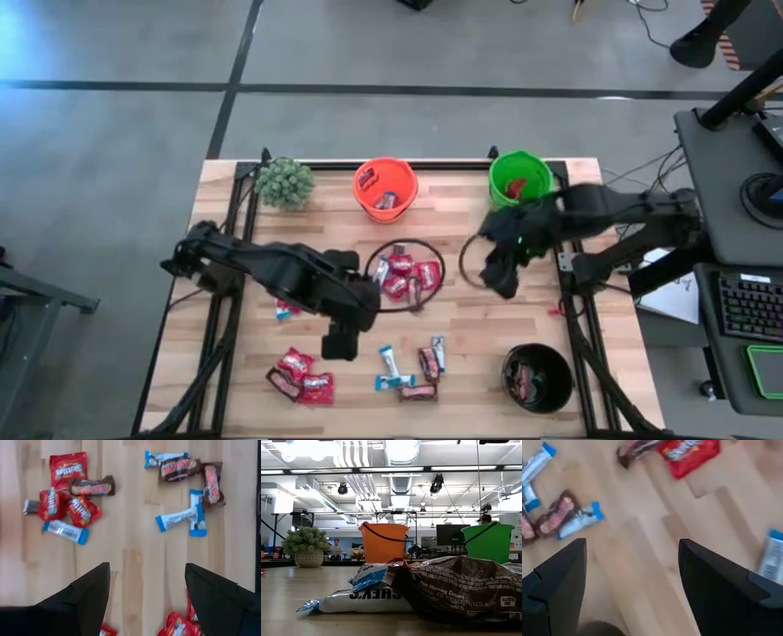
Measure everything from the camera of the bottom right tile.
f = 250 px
Robot, how far forward along the tool axis is the lone blue-and-white bar located at <774, 554> from your fingertips? Use cm. Tell me briefly.
18 cm from the fingertips.
Does the lone blue-and-white bar located at <774, 554> lie left or right of the jaws? Tell me briefly.
Right!
Which way in the onboard image, up or down, gets the tool pointing at the lone blue-and-white bar located at <774, 554>? Answer in a sentence.
The gripper should go down.
